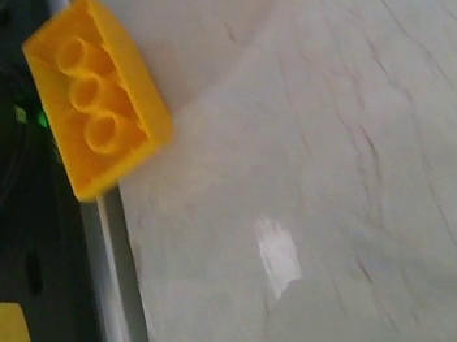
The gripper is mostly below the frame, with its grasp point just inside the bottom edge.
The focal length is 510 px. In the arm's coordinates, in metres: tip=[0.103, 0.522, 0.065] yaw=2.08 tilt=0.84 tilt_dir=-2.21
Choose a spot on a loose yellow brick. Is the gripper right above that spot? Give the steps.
Loose yellow brick: at (98, 95)
Where the gripper would land: (318, 314)
Error right in the image ≈ -0.061 m
Error up in the image ≈ 0.065 m
Image right, in the arm's axes = (cos(yaw), sin(yaw)) = (cos(2.08), sin(2.08)) = (-0.487, 0.873)
Image up, in the arm's axes = (-sin(yaw), cos(yaw)) = (-0.873, -0.487)
Move = error right × image right + error up × image up = -0.061 × (-0.487, 0.873) + 0.065 × (-0.873, -0.487) = (-0.027, -0.085) m
Goal = tip + move = (0.103, 0.522) + (-0.027, -0.085) = (0.076, 0.437) m
Distance to move = √((-0.027)² + (-0.085)²) = 0.089 m
Lined up (within 0.02 m)? 0.089 ≥ 0.02, so no
